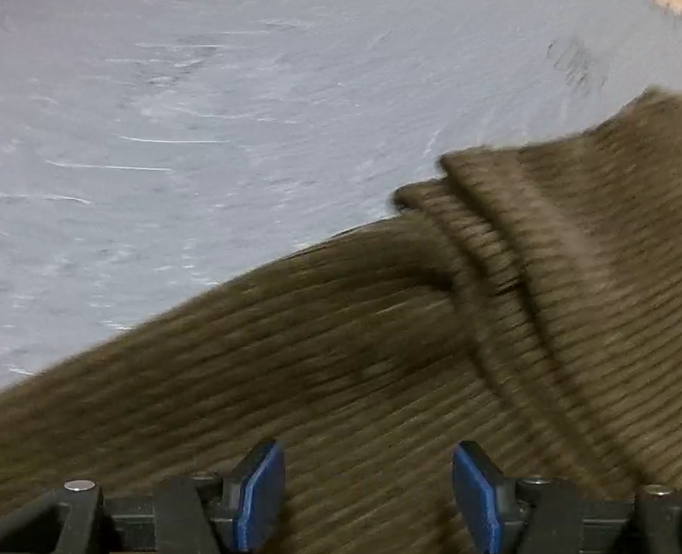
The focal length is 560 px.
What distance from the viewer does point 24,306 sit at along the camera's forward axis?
24.5 cm

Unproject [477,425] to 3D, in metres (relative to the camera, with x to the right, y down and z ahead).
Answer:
(0.052, 0.056, 0.202)

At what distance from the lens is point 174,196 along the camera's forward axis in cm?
30.8

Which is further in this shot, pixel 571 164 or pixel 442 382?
pixel 571 164

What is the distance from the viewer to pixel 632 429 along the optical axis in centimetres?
17.8

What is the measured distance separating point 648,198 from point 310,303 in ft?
0.643

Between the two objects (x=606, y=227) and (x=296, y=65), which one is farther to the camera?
(x=296, y=65)

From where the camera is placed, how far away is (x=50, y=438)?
0.173 meters

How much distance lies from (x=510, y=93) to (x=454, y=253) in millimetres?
268

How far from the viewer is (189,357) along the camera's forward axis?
190 mm

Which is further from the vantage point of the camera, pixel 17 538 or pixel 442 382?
pixel 442 382

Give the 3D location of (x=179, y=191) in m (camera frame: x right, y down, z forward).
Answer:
(-0.093, -0.050, 0.311)

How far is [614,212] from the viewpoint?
0.265m

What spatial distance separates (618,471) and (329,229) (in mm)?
190

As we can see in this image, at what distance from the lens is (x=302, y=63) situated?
0.435 m

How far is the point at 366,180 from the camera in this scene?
33.2 centimetres

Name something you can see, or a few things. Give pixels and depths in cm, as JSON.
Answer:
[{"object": "grey-blue bed", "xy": [163, 119], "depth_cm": 36.3}]

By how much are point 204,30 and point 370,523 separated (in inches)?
17.80
